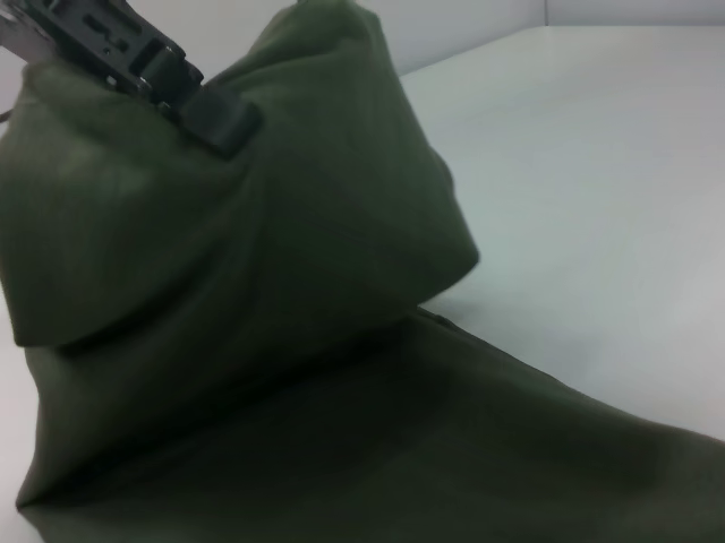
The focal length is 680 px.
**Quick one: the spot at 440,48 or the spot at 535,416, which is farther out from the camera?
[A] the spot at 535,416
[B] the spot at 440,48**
B

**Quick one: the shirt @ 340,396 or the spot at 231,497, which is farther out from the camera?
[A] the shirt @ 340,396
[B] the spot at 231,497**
A

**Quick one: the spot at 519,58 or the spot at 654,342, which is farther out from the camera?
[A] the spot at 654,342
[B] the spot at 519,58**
B

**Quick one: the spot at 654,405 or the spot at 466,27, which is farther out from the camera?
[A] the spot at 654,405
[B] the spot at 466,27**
B

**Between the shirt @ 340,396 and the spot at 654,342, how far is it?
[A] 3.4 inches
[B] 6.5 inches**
B

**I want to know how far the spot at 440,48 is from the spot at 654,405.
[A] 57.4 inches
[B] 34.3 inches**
B

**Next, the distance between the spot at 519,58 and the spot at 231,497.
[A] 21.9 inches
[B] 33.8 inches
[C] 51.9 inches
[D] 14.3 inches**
B

